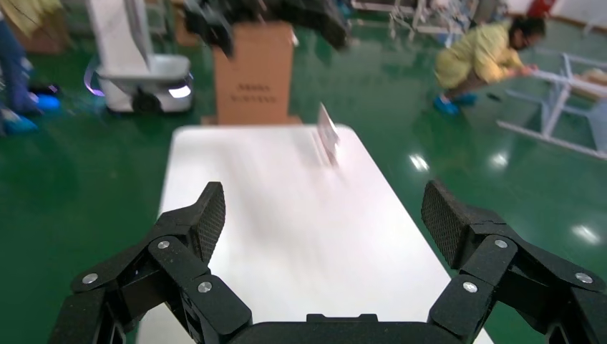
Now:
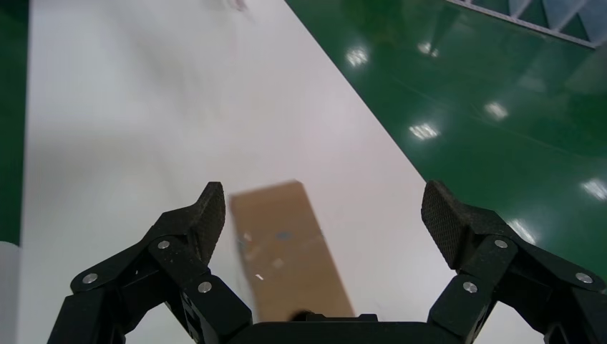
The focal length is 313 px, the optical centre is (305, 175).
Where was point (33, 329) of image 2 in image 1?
out of view
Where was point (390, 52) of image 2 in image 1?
[463, 177]
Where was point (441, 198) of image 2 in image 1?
on the gripper
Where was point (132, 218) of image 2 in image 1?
out of view
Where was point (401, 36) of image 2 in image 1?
[475, 160]
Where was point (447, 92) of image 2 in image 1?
[530, 224]
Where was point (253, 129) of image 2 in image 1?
[343, 303]
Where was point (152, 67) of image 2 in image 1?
[255, 222]
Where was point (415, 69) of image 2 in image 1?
[491, 196]
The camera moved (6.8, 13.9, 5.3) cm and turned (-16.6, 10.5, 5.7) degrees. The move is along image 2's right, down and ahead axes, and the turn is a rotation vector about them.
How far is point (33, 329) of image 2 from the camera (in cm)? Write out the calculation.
Match in image 1: out of view, so can't triangulate
Depth: about 35.6 cm
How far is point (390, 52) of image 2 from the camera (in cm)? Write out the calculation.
Match in image 1: (463, 177)
Lens distortion: small
Without the rotation = (463, 177) rotated by (16.6, -10.5, -5.7) degrees = (397, 74)
Shift in y = 74 - 52 = 22 px
Pixels from centre = 74 - 175 = -101 px
Depth = (focal length * move down - pixels from centre * move ahead) / shift = (313 * 13.9 - (-101) * 5.3) / 22 = (4350.7 - (-535.3)) / 22 = 4886 / 22 = 222.1 cm
